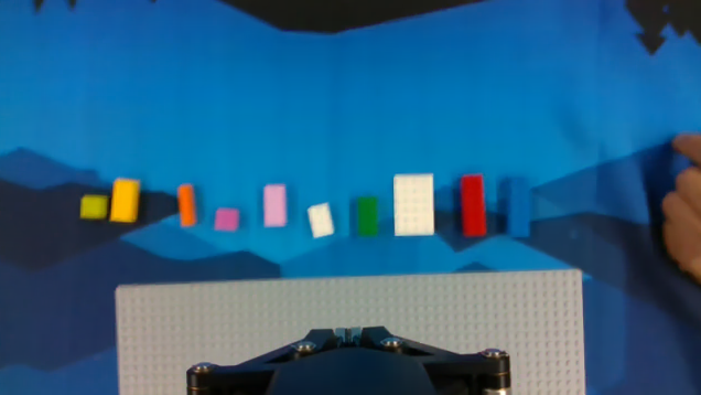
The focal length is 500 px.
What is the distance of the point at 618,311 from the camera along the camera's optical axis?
40.7 centimetres

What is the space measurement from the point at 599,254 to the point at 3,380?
0.511 metres

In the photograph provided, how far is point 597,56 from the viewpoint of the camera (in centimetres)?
41.0

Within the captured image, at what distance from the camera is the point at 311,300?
0.414 m

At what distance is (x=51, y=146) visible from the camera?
424mm

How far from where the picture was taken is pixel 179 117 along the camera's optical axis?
1.382 ft

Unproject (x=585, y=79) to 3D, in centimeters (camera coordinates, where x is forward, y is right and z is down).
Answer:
(41.0, 19.3, -9.6)

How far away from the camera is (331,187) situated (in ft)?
1.366

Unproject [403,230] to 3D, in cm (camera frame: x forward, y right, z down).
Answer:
(41.0, 4.4, 2.7)

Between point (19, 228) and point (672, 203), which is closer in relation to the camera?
point (672, 203)

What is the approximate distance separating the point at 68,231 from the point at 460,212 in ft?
1.078

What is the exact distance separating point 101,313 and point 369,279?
226 millimetres

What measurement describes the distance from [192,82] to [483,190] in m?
0.258

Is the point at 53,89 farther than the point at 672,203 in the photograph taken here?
Yes

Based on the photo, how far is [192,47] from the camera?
1.383 feet

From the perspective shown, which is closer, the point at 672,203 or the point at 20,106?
the point at 672,203

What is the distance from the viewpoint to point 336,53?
1.371 ft

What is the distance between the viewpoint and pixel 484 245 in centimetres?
41.1

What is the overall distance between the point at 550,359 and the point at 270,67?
33.4cm

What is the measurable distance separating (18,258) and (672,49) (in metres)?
0.573

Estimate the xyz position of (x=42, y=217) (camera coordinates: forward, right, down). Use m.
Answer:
(0.423, -0.260, 0.017)
